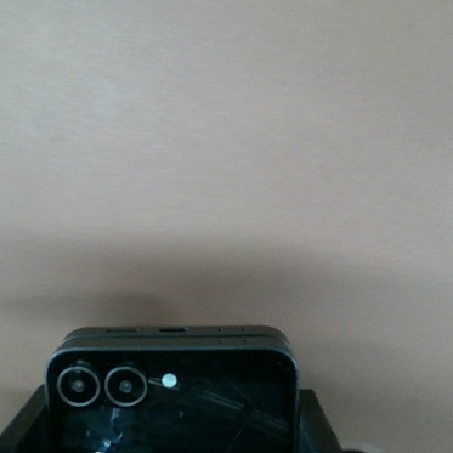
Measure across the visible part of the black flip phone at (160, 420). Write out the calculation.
True size ≈ 6.8 cm
Edges: (50, 420), (295, 420)
Size in the image = 295 − 50 = 245 px
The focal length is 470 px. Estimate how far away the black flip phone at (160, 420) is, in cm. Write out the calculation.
Depth = focal length × true size / size in the image = 470 × 6.8 / 245 = 13.0 cm
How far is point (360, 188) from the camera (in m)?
0.18
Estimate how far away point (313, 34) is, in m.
0.18
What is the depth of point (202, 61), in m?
0.17
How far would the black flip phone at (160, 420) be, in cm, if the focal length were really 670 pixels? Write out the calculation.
Depth = focal length × true size / size in the image = 670 × 6.8 / 245 = 18.6 cm
